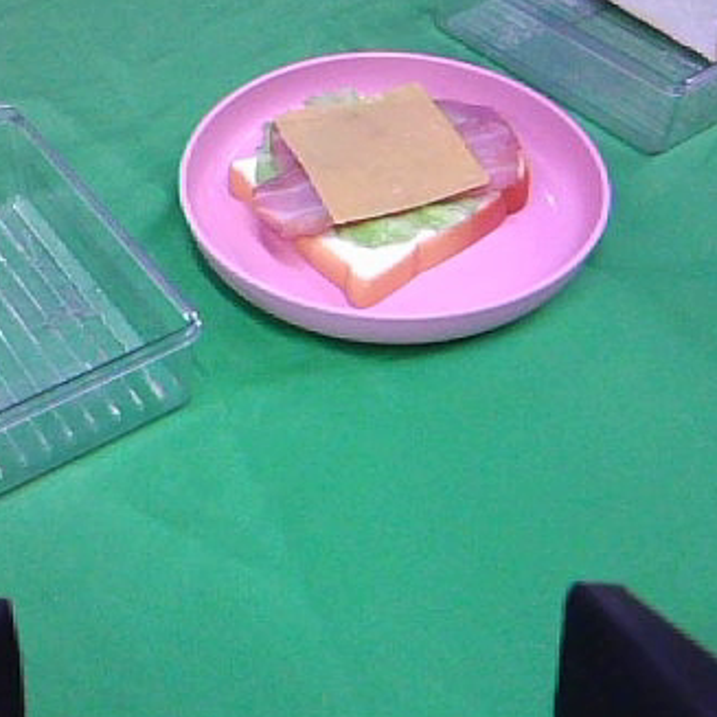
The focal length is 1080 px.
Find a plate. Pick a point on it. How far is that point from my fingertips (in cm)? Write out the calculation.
Where the fingertips would meet: at (281, 665), depth ≈ 12.1 cm
Plate: at (514, 270), depth ≈ 52.5 cm
Ahead = object depth - fingertip depth = 52.5 - 12.1 = 40.4 cm
Right of the fingertips ≈ 11.2 cm
Down from the fingertips ≈ -8.5 cm
Straight-line distance = sqrt(ahead^2 + right^2 + down^2) = sqrt(40.4^2 + 11.2^2 + (-8.5)^2) = 42.8 cm
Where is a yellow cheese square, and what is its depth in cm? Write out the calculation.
Pixel: (387, 154)
Edge pixels: (307, 172), (455, 130)
Span in pixels = sqrt((455 - 307)^2 + (172 - 130)^2) = 154 px
Real span ≈ 8.1 cm
Distance from the camera = focal length * real span / span in pixels = 1080 * 8.1 / 154 = 56.8 cm
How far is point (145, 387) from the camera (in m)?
0.449
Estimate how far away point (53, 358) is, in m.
0.494
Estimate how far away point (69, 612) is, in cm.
40.8
